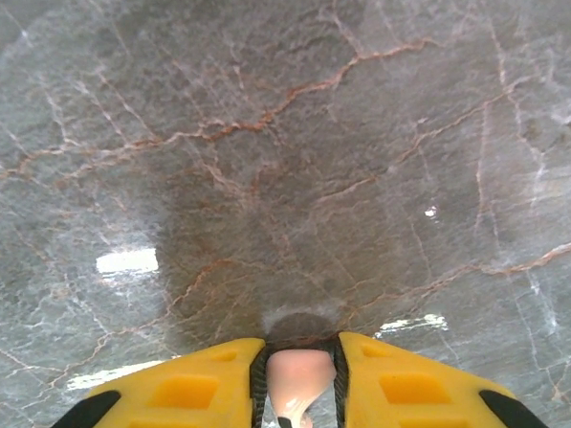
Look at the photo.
distance pixel column 443, row 249 to the pale pink earbud at column 297, row 376: 4.4 cm
the pale pink earbud at column 297, row 376 camera range: 8.8 cm
pixel column 510, row 235 depth value: 7.9 cm
pixel column 554, row 404 vs pixel column 179, row 105 farther: Pixel column 554, row 404
measured distance pixel column 179, row 105 to pixel column 116, row 245: 3.2 cm
pixel column 443, row 249 camera distance: 8.0 cm
camera range to pixel column 116, row 245: 7.6 cm
viewer distance to pixel column 339, row 326: 8.9 cm
